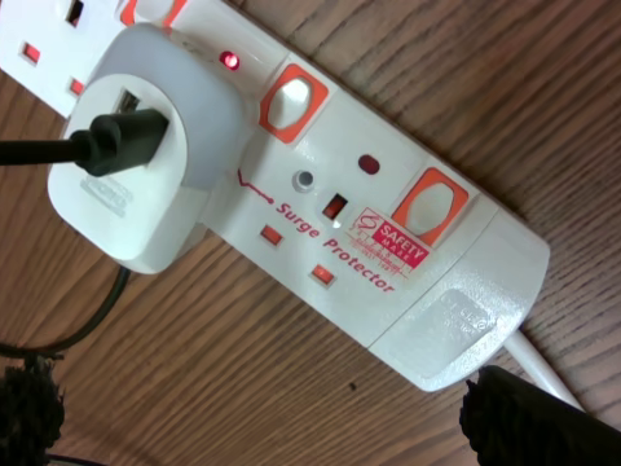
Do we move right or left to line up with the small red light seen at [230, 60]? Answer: left
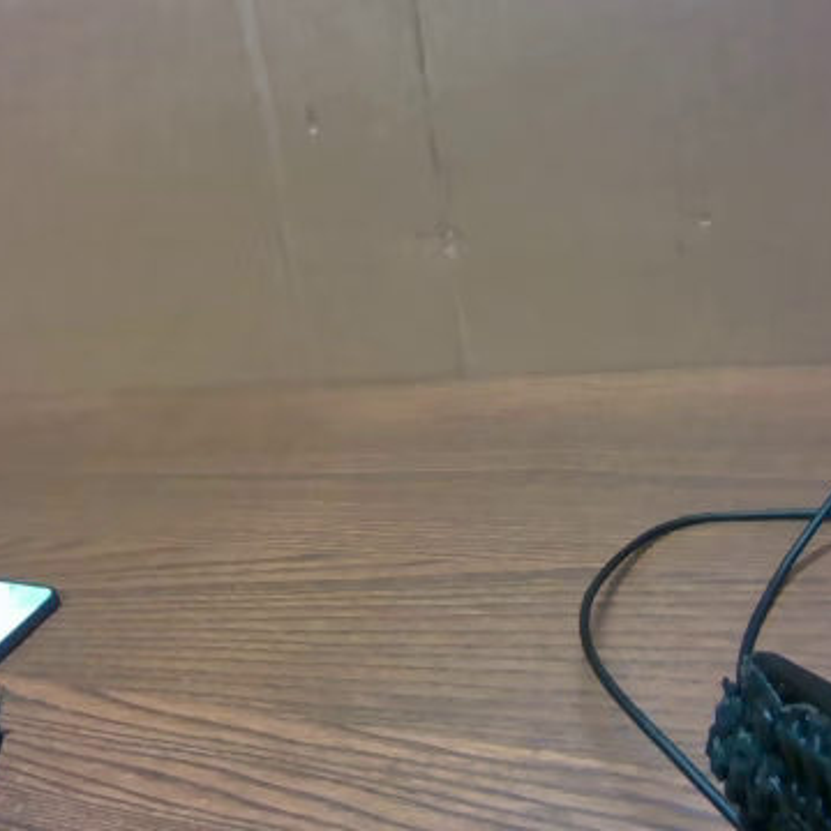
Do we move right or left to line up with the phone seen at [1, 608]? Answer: left
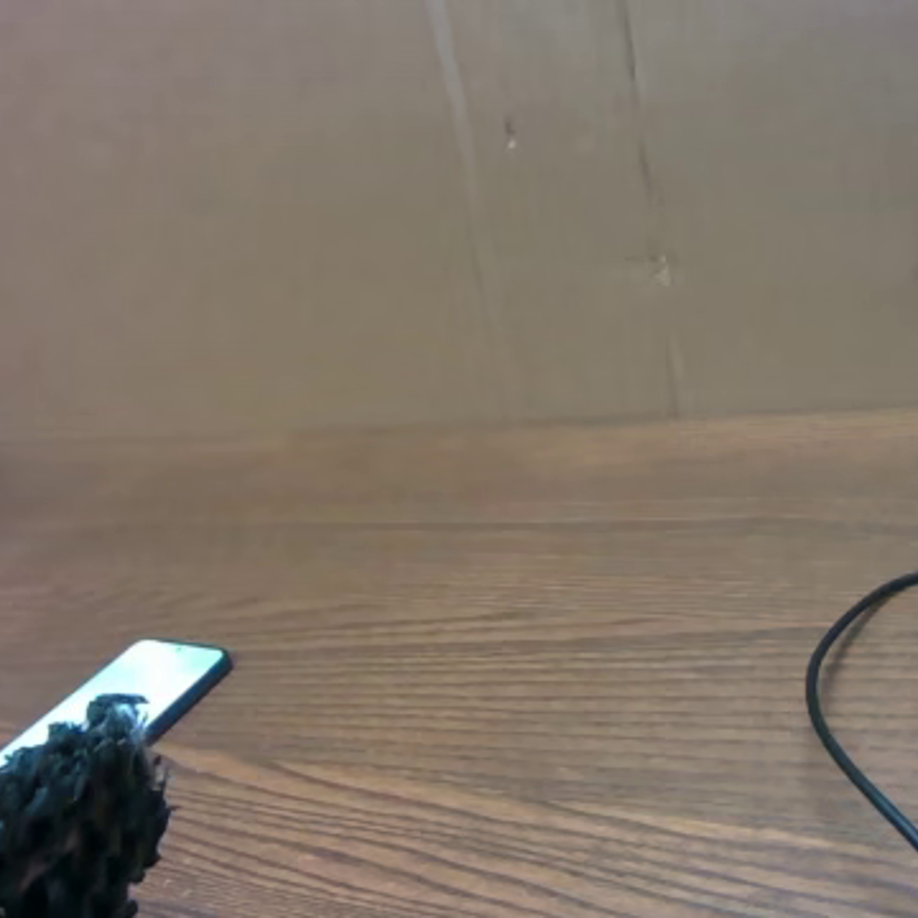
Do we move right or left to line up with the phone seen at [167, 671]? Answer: left
